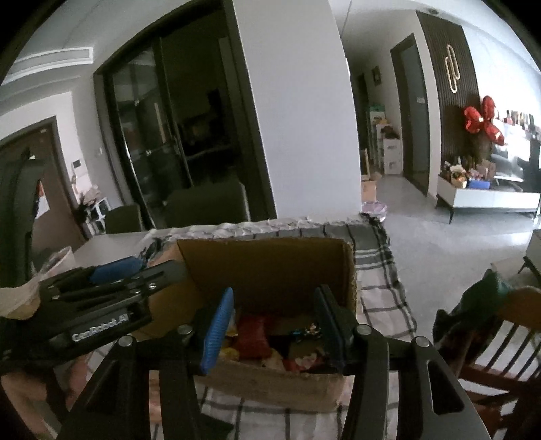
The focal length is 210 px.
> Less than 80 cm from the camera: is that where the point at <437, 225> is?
No
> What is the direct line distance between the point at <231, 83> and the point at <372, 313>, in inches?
61.3 in
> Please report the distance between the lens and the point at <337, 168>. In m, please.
1.224 m
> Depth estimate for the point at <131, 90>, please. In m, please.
1.195 m
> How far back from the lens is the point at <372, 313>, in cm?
27.8 cm
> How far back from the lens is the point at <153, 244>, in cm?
61.7 cm
